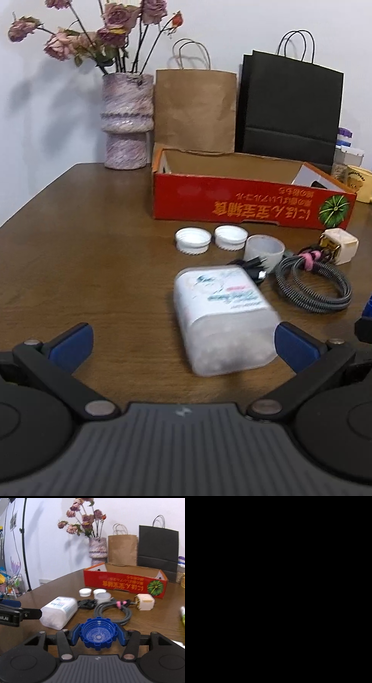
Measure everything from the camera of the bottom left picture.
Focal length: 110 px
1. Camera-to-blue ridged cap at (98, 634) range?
13cm
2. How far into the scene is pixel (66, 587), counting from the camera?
46cm
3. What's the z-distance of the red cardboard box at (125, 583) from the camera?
37cm
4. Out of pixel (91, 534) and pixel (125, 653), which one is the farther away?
pixel (91, 534)
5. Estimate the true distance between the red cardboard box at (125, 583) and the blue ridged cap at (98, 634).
28cm
